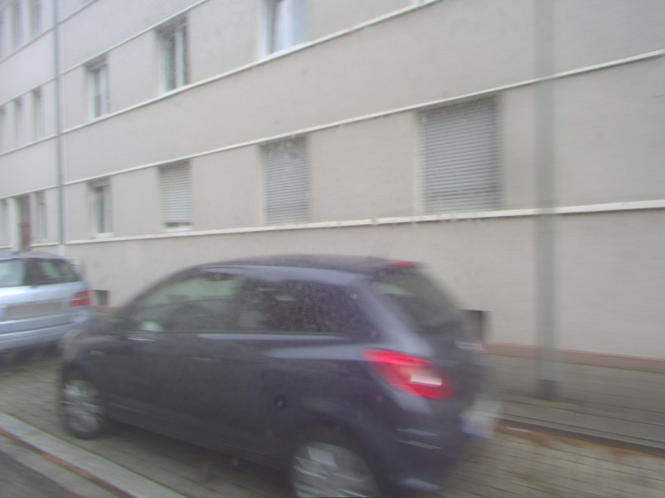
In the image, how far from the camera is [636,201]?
4549mm

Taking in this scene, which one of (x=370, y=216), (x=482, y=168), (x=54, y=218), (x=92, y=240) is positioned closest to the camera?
(x=482, y=168)

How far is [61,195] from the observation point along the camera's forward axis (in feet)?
38.3

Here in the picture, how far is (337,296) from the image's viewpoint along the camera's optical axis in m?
2.29

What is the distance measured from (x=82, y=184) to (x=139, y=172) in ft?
8.83

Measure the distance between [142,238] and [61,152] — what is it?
14.7 feet

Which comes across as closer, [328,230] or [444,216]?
[444,216]

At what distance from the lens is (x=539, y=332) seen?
199 inches

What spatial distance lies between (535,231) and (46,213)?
13265 mm

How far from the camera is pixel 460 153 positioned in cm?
579

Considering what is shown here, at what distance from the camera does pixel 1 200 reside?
47.0 feet

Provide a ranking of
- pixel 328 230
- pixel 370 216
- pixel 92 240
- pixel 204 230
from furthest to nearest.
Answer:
pixel 92 240 > pixel 204 230 > pixel 328 230 > pixel 370 216

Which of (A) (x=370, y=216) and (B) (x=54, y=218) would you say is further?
(B) (x=54, y=218)

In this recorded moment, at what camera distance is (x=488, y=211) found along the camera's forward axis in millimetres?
5571

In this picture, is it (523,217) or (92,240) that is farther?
(92,240)

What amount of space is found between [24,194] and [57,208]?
8.24 ft

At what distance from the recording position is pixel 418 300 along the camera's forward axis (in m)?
3.25

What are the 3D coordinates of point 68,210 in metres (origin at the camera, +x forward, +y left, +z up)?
(11.68, 7.42, 1.04)

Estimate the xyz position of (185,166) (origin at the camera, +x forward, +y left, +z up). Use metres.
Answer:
(9.10, 3.23, 1.75)

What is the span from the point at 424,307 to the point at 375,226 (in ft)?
11.5

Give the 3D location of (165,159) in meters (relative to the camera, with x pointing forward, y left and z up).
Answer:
(9.23, 3.72, 1.92)

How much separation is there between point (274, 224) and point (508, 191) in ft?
13.7

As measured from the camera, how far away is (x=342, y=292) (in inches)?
90.9
